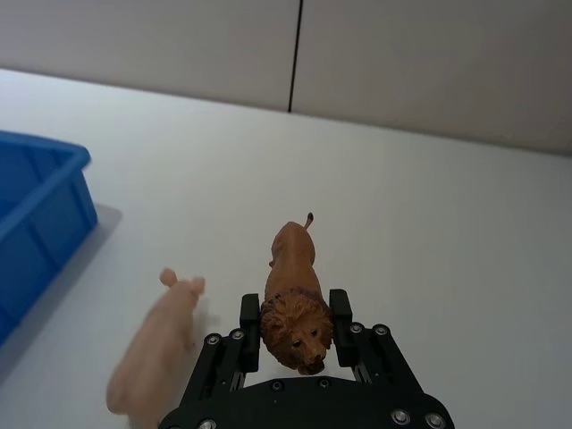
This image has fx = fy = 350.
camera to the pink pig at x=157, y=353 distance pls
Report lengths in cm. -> 18.6
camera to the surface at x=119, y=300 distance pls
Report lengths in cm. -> 26.0
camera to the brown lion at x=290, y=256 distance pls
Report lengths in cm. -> 17.4
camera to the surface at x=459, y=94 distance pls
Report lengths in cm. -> 44.0
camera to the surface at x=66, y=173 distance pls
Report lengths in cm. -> 24.9
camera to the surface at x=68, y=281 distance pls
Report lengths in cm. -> 26.7
